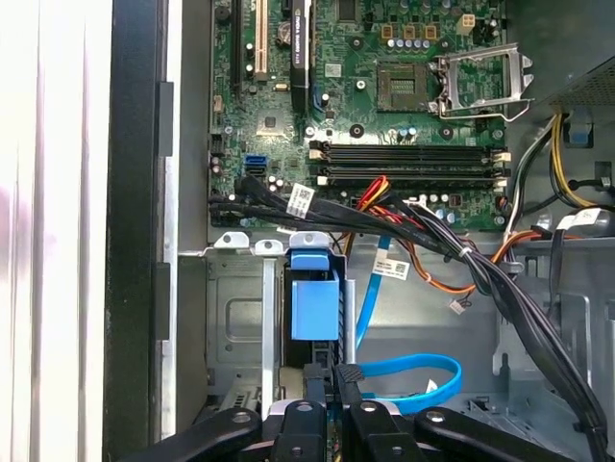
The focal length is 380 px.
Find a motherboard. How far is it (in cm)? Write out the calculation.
Position in the image: (328, 93)
Opposite edges: (210, 115), (495, 115)
Span in pixels = 495 - 210 = 285 px
Real span: about 23.0 cm
Distance = focal length * real span / span in pixels = 380 * 23.0 / 285 = 30.7 cm
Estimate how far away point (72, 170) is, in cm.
32.8
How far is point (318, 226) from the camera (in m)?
0.248
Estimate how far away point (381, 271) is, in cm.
27.3
